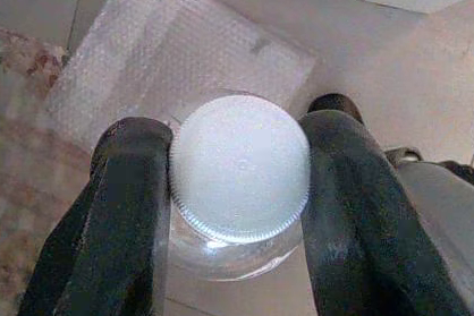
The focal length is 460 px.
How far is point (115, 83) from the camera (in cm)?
68.2
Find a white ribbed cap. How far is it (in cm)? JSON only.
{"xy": [239, 151], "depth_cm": 8.6}
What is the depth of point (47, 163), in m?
0.74
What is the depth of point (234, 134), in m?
0.09
